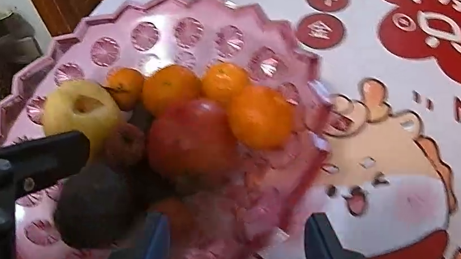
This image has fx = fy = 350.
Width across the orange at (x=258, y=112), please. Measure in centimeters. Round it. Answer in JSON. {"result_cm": 4}
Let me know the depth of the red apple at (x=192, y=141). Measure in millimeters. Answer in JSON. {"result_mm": 221}
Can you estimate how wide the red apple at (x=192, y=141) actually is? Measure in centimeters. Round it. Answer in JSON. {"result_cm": 6}
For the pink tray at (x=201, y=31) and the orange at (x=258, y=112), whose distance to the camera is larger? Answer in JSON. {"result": "pink tray"}
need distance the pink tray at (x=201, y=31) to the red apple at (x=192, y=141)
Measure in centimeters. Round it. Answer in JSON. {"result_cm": 13}
